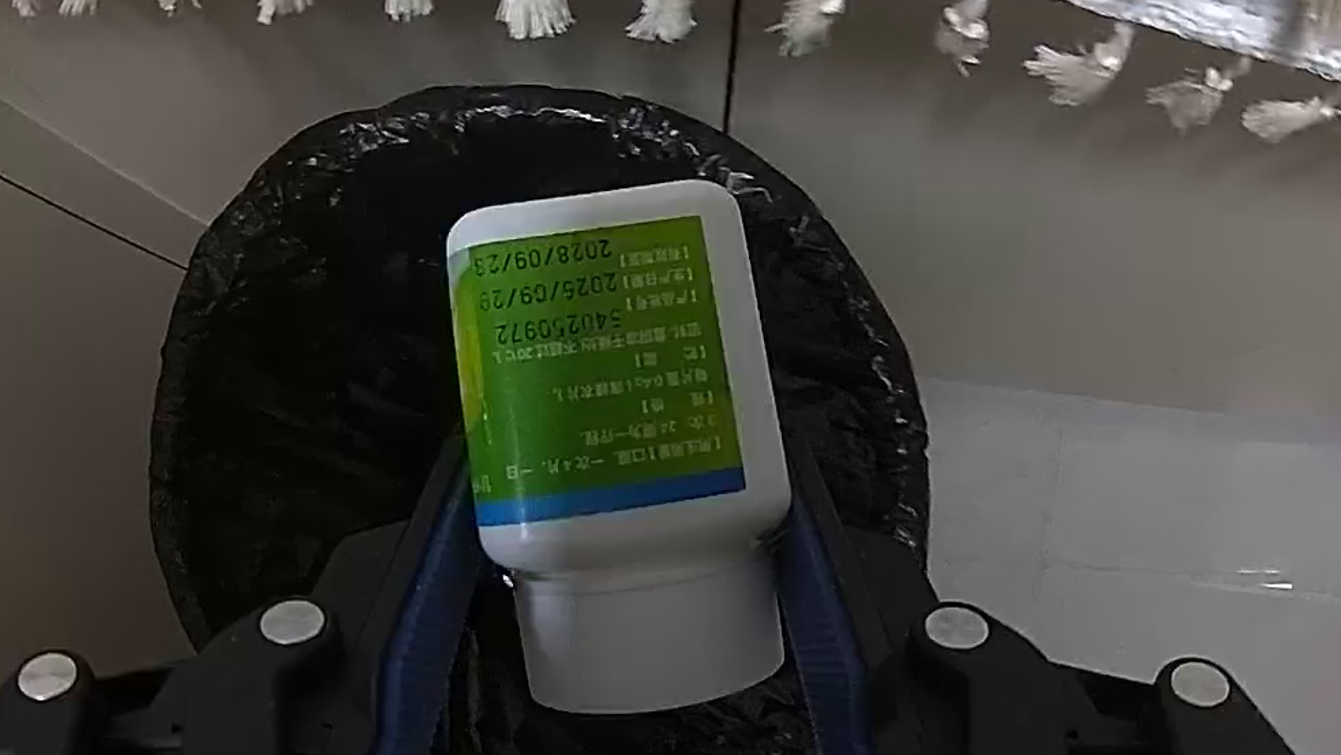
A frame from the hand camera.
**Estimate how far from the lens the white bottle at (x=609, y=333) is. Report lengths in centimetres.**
10.2 cm

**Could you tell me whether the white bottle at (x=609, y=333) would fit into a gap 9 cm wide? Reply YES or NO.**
YES

